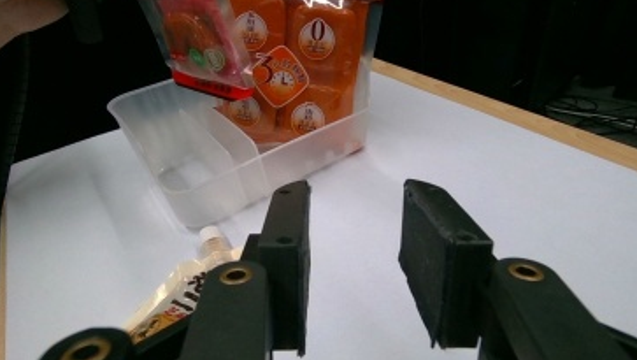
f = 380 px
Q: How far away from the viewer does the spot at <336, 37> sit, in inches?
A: 14.6 in
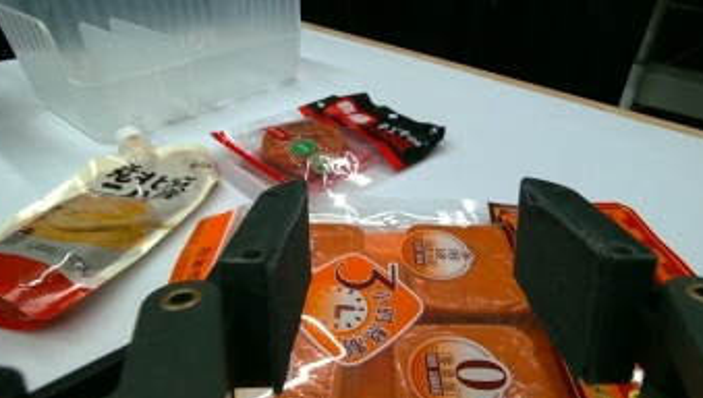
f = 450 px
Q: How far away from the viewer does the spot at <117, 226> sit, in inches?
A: 9.7 in
